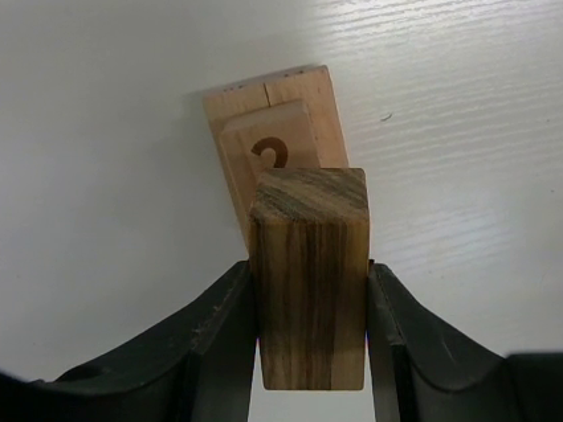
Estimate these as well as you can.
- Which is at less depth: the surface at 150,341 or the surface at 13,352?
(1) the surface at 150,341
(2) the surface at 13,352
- 1
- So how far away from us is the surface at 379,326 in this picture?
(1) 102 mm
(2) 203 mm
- 1
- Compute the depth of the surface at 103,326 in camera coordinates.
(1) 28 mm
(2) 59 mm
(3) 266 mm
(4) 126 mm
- 3
